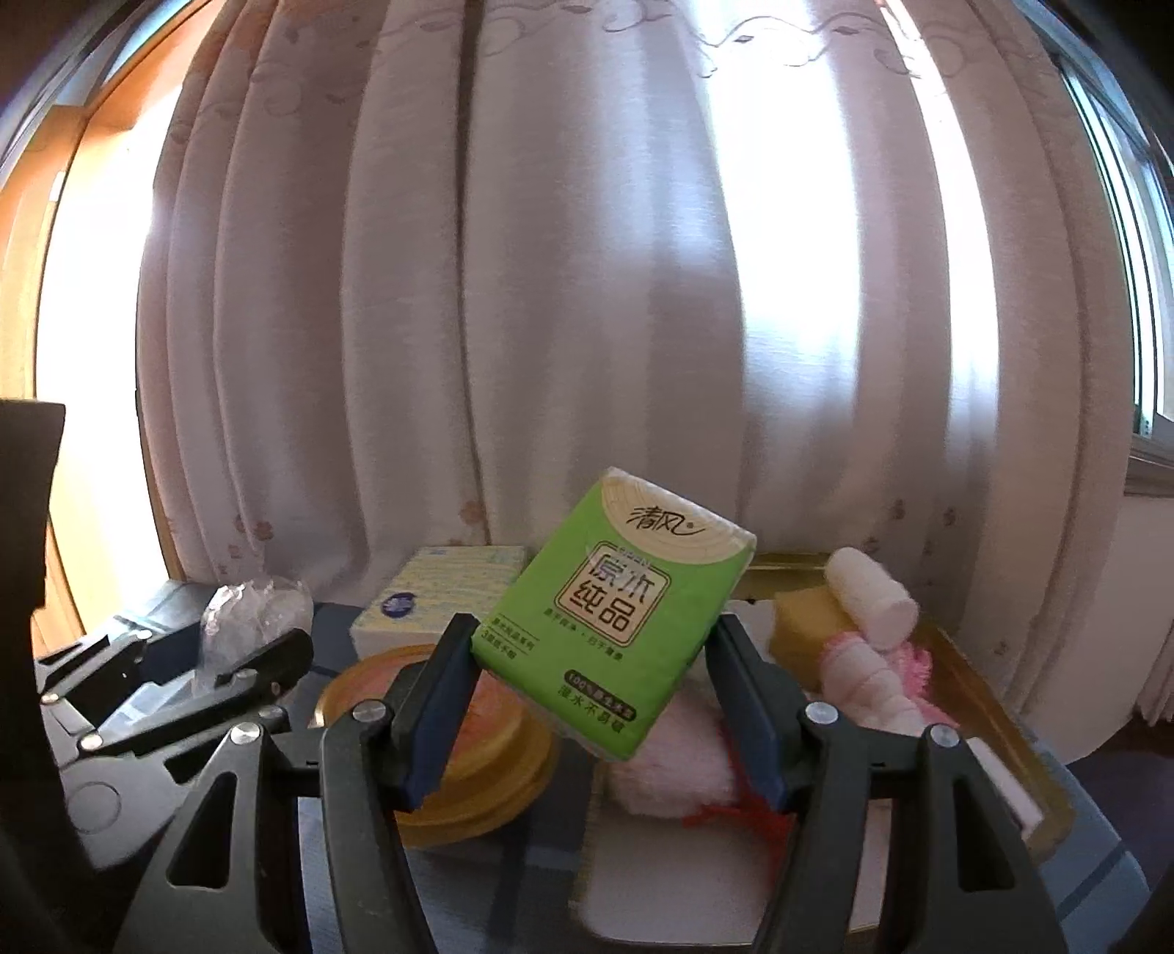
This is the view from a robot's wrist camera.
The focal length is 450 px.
<question>Put a dot at the midpoint of the white roll at pixel 882,607 and the green tissue pack at pixel 605,621: is the green tissue pack at pixel 605,621 to the dot's left or right?</question>
<answer>Left.</answer>
<question>Would the white roll at pixel 882,607 sit on the left once the photo is rotated through 180 degrees?</question>
<answer>Yes.</answer>
